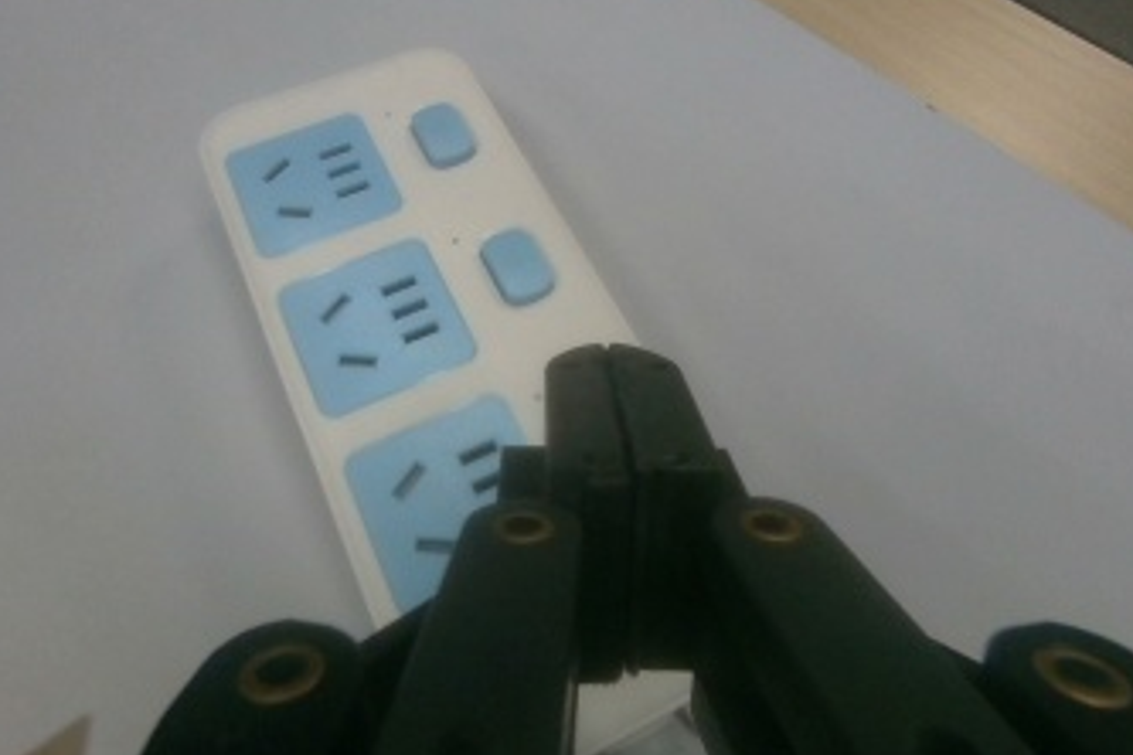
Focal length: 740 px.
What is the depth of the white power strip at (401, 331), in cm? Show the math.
True size: about 6.9 cm
Edge pixels: (284, 375), (587, 263)
Apparent size = sqrt((587 - 284)^2 + (375 - 263)^2) = 323 px
Depth = focal length * true size / apparent size = 740 * 6.9 / 323 = 15.8 cm
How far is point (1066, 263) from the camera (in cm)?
20.6
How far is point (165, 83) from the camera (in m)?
0.227
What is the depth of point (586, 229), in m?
0.207
